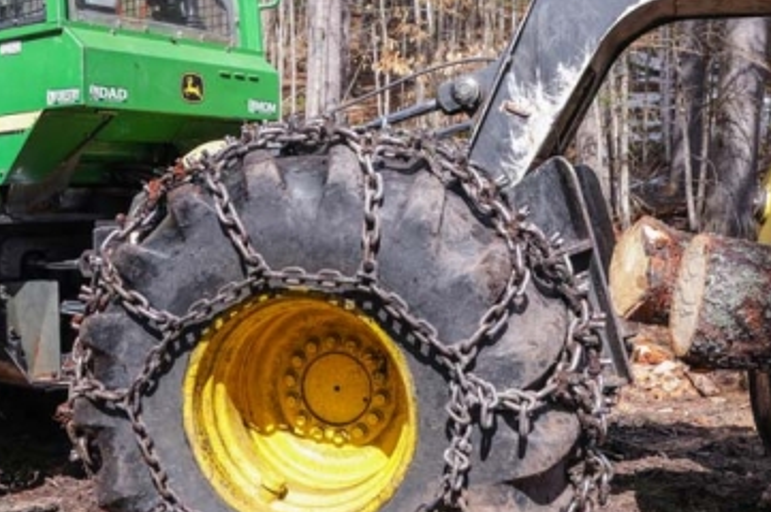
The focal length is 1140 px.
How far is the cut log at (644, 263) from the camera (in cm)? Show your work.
Opposite edges: (658, 220), (631, 322)
Physical size: about 38.4 cm
Apparent size = sqrt((658 - 631)^2 + (322 - 220)^2) = 106 px
Distance = focal length * physical size / apparent size = 1140 * 38.4 / 106 = 413.0 cm
